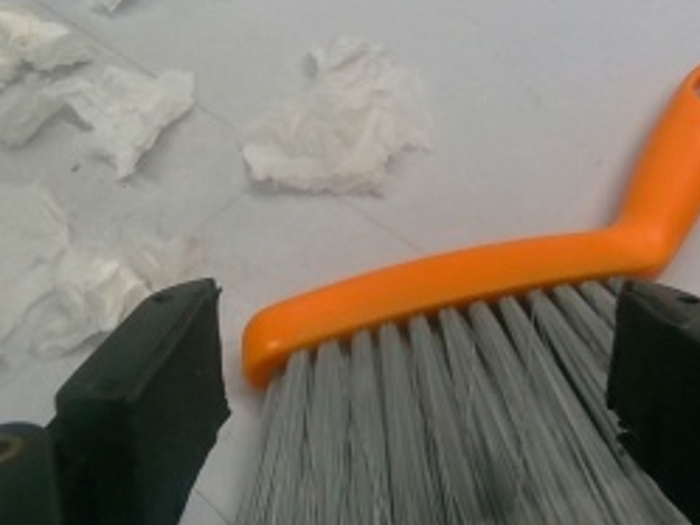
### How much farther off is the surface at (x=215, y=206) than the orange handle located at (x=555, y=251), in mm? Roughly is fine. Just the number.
31

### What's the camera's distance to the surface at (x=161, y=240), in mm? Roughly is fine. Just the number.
184

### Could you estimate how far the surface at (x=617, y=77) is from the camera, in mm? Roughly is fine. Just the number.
232

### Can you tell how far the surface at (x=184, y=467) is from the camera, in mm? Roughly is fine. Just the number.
80

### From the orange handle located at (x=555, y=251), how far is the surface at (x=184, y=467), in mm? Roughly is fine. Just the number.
117

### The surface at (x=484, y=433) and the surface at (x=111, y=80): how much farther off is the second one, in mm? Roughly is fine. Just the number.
89

